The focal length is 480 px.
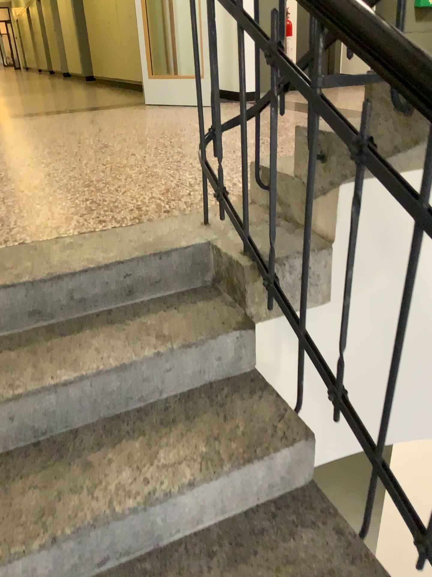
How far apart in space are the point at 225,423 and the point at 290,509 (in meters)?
0.25

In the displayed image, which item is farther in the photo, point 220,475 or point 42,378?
point 42,378

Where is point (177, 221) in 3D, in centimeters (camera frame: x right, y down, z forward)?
(-13, -22, 172)

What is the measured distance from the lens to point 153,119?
4.17 metres

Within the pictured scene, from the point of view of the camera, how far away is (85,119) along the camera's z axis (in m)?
4.39

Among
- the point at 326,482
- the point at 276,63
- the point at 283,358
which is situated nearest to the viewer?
the point at 276,63

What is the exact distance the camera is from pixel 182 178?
232cm

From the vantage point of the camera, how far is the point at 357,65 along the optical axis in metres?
1.09

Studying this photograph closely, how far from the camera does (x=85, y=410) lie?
1.21 meters

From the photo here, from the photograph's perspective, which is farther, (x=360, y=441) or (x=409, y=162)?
(x=409, y=162)

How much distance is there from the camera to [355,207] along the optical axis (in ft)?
3.04

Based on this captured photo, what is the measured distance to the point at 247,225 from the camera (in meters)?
1.62

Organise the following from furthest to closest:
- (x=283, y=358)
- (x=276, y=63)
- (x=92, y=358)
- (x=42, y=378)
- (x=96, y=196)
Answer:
(x=96, y=196) → (x=283, y=358) → (x=92, y=358) → (x=42, y=378) → (x=276, y=63)

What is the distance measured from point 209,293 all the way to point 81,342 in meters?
0.43

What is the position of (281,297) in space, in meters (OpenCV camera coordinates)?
(0.16, 0.04, 1.18)

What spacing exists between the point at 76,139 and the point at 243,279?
8.40ft

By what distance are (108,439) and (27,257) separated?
65cm

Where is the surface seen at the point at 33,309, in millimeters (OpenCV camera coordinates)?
(-514, 75, 1353)

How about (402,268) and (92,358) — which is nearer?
(92,358)

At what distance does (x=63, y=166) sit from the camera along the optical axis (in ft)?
8.75

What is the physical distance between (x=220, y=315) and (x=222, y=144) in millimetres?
1063

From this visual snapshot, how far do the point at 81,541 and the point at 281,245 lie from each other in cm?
96

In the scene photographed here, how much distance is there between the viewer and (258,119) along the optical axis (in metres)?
1.97
